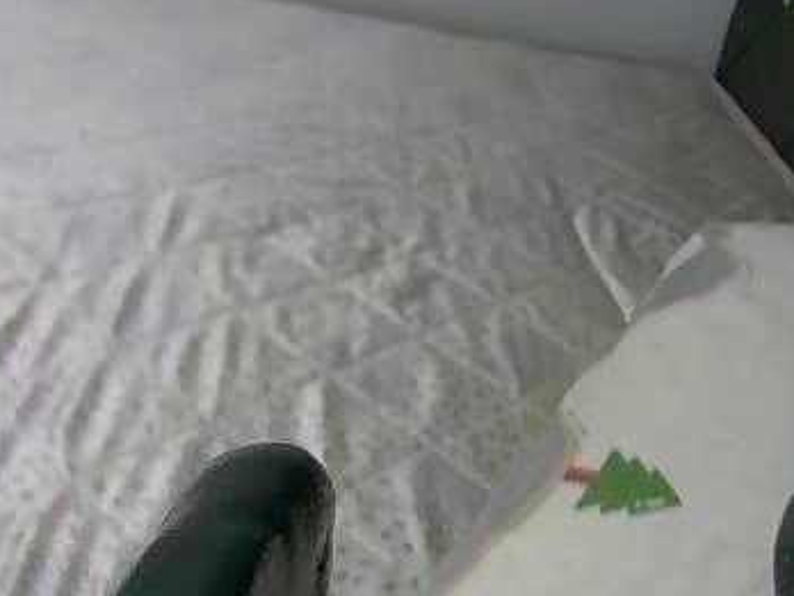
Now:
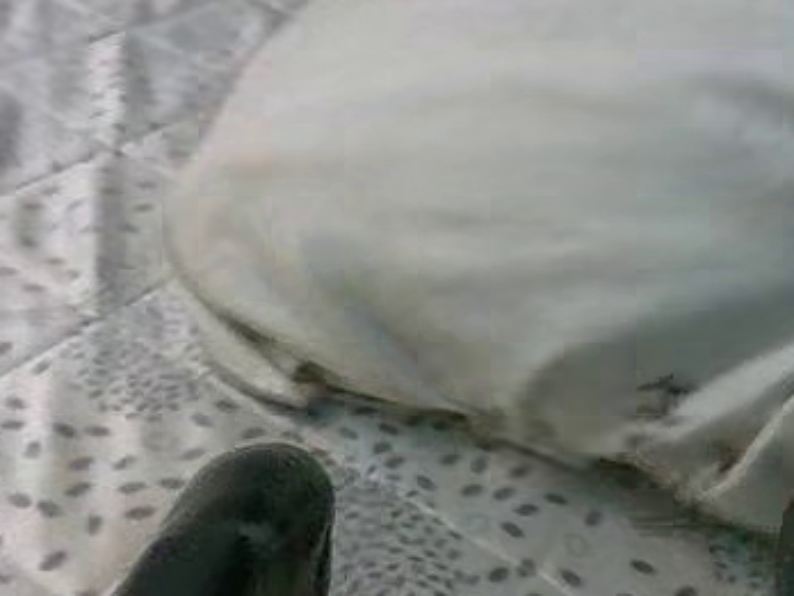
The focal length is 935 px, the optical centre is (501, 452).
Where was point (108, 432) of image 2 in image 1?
out of view
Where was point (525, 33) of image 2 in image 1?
[688, 587]
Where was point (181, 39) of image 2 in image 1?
[370, 387]
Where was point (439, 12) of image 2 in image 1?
[621, 548]
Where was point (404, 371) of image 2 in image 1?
out of view
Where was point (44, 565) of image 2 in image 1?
out of view
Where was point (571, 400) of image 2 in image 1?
out of view
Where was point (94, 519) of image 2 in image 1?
out of view
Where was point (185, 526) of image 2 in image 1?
on the gripper
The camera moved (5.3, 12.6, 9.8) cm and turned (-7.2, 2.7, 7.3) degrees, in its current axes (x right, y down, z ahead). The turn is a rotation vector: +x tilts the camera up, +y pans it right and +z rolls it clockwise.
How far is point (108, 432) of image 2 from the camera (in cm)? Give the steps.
Match in image 1: out of view, so can't triangulate
Estimated depth ~ 32.2 cm
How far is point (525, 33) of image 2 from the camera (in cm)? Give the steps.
Match in image 1: (688, 587)
Lens distortion: small
Without the rotation = (688, 587) rotated by (7.2, -2.7, -7.3) degrees = (649, 447)
Parallax in y = 447 - 33 = 414 px
Pixels from centre = 447 - 452 = -5 px
Depth = (focal length * move down - pixels from centre * move ahead) / parallax = (935 * 12.6 - (-5) * 9.8) / 414 = (11781 - (-49)) / 414 = 11830 / 414 = 28.6 cm
